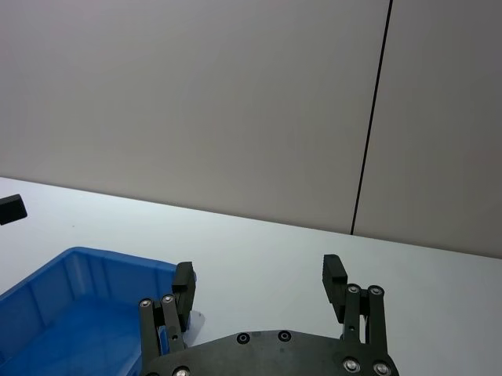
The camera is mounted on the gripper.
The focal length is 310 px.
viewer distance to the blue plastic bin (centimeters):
37.6
